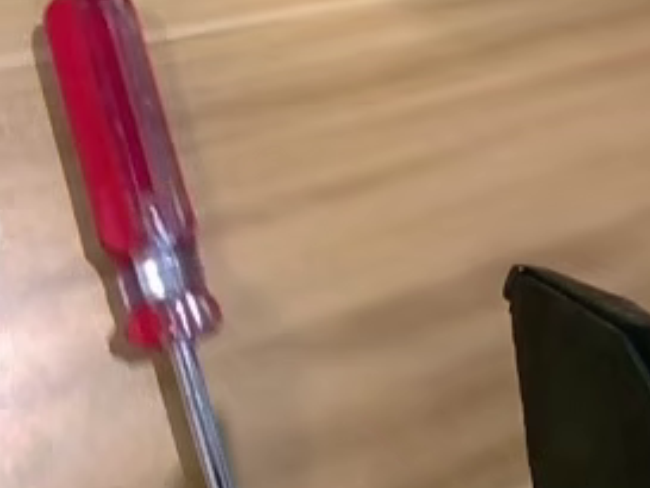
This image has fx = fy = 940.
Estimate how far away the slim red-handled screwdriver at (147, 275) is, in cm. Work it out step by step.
Real size ≈ 1.8 cm
Endpoints: (120, 283), (198, 262)
Size in pixels = sqrt((198 - 120)^2 + (283 - 262)^2) = 81 px
Depth = focal length * real size / size in pixels = 940 * 1.8 / 81 = 20.9 cm
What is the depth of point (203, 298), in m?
0.21
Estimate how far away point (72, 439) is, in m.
0.20
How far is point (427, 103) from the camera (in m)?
0.25
